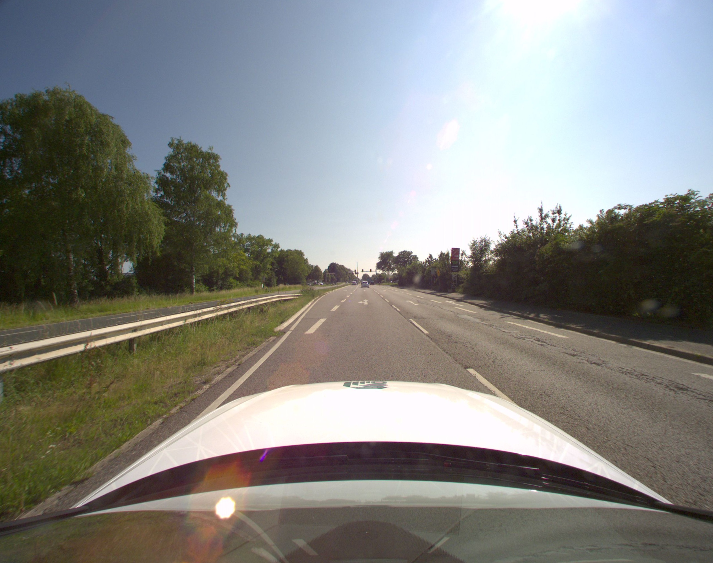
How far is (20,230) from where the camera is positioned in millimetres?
16129

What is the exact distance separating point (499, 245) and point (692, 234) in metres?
10.3

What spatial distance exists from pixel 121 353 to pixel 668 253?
588 inches

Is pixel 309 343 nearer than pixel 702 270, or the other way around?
pixel 309 343

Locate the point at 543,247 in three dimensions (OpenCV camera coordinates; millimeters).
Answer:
(9296, -1623, 13638)

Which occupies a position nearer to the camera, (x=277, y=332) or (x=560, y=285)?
(x=277, y=332)

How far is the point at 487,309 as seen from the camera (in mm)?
14616

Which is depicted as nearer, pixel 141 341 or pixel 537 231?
pixel 141 341

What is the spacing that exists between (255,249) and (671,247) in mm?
77227

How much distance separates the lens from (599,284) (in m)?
11.1

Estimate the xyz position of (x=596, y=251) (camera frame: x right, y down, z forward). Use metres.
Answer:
(9.63, -1.15, 10.95)

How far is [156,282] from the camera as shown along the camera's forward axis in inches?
1594

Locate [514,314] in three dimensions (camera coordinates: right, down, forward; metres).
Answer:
(7.38, 1.66, 12.89)

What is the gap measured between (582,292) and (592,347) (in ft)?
23.6

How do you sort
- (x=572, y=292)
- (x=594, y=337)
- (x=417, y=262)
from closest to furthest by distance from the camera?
(x=594, y=337) → (x=572, y=292) → (x=417, y=262)

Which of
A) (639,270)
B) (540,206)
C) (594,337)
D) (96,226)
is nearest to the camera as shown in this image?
(594,337)

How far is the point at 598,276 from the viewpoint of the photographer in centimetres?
1111

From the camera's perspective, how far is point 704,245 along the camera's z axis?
7899 mm

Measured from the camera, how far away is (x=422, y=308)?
49.7ft

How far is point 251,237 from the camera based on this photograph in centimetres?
7796

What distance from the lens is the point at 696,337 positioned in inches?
264

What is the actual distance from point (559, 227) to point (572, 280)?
16.4 ft

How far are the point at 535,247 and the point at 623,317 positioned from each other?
262 inches
